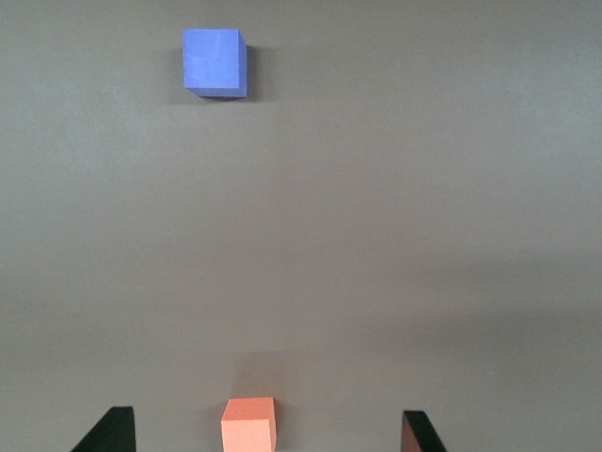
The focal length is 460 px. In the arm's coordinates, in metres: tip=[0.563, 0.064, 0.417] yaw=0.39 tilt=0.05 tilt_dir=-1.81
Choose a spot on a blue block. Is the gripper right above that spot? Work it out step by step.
Blue block: at (214, 52)
Spot straight below the gripper: (299, 249)
Error right in the image ≈ -0.084 m
Error up in the image ≈ 0.221 m
Image right, in the arm's axes = (cos(yaw), sin(yaw)) = (cos(0.39), sin(0.39)) = (0.925, 0.380)
Image up, in the arm's axes = (-sin(yaw), cos(yaw)) = (-0.380, 0.925)
Move = error right × image right + error up × image up = -0.084 × (0.925, 0.380) + 0.221 × (-0.380, 0.925) = (-0.162, 0.173) m
New position = tip + move = (0.563, 0.064) + (-0.162, 0.173) = (0.401, 0.237) m
Length of the move = √((-0.162)² + 0.173²) = 0.237 m
Lined up (within 0.02 m)? 0.237 ≥ 0.02, so no
